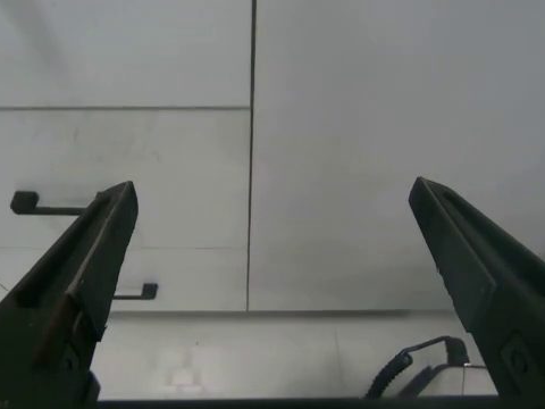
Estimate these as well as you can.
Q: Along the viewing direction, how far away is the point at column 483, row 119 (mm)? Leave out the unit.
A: 335
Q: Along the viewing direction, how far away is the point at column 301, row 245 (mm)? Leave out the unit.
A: 481
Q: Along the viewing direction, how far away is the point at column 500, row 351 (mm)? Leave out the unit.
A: 88
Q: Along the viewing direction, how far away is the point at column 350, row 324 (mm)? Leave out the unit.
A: 753
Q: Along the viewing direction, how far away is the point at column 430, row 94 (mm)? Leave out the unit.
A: 311
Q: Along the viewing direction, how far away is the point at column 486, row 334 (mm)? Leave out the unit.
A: 93
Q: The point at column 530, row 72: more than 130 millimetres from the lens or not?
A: yes
